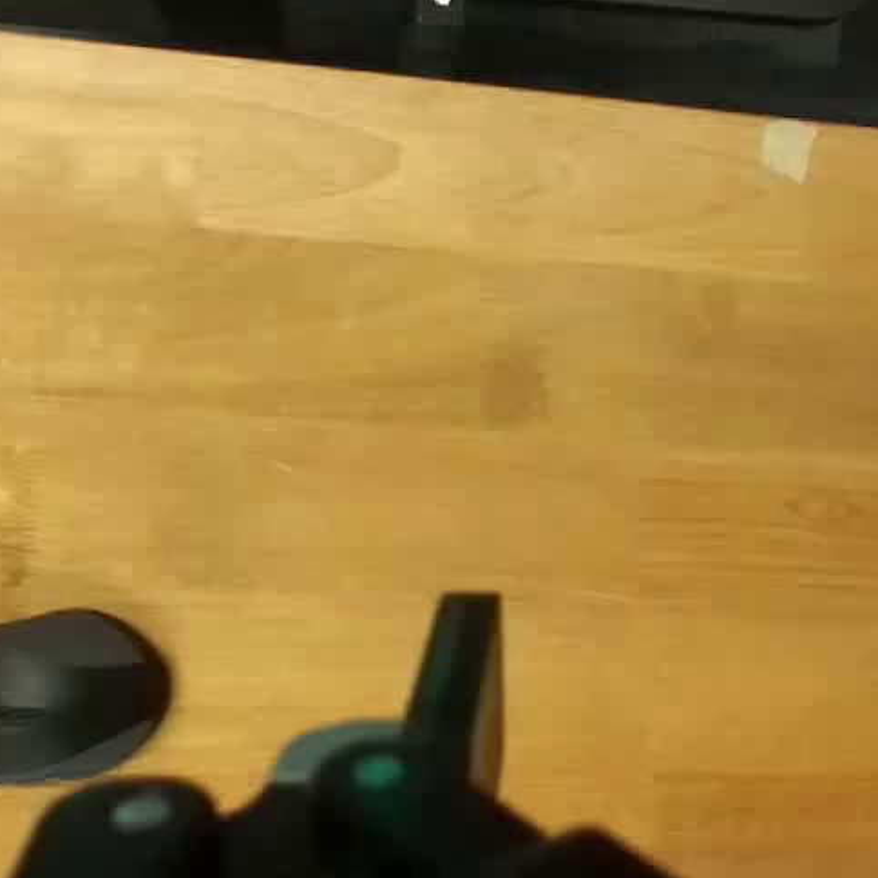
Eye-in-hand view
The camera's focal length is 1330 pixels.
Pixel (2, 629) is 0.7 in above the table.
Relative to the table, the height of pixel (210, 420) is 0.0 in.
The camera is 22.9 in above the table.
